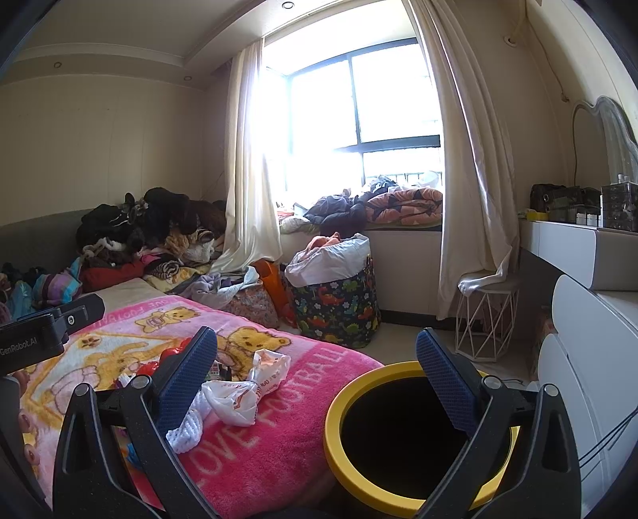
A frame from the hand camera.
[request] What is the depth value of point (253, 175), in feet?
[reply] 6.1
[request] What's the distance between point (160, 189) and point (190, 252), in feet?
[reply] 2.1
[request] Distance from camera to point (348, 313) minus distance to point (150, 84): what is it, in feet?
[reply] -1.5
